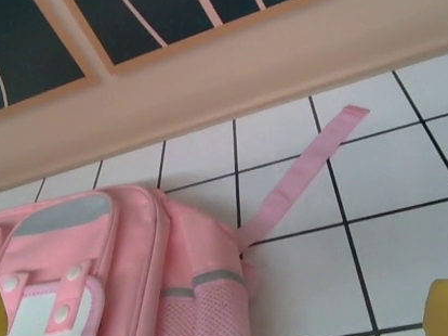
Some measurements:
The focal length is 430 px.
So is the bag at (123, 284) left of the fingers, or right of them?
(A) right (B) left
B
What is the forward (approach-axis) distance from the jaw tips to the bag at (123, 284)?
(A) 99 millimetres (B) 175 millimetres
B
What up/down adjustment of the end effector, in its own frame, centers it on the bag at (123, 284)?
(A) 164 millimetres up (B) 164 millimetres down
B
